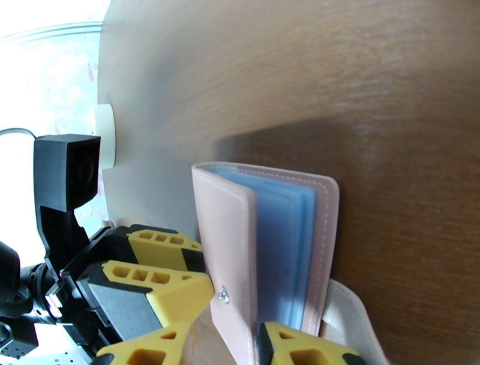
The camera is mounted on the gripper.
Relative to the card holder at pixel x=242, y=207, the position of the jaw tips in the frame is lower.
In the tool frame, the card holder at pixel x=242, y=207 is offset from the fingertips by 0.0 centimeters to the left, 4.5 centimeters up and 1.3 centimeters forward.
